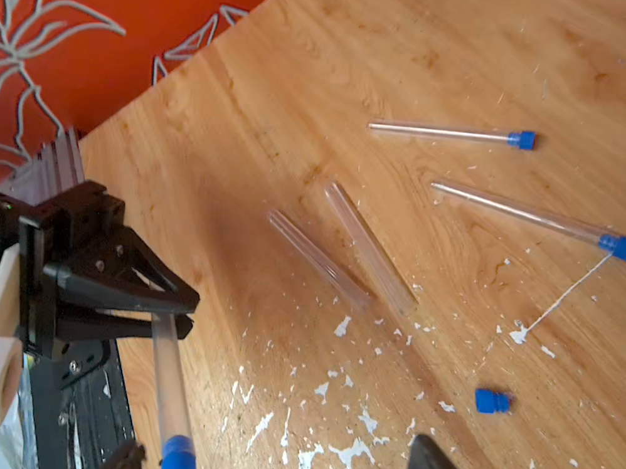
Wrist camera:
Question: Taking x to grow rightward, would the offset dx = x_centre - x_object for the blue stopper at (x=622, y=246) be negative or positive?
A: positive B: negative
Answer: B

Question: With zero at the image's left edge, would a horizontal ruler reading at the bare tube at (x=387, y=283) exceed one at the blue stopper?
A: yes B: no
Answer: B

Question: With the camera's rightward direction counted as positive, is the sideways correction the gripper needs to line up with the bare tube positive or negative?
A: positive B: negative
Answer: A

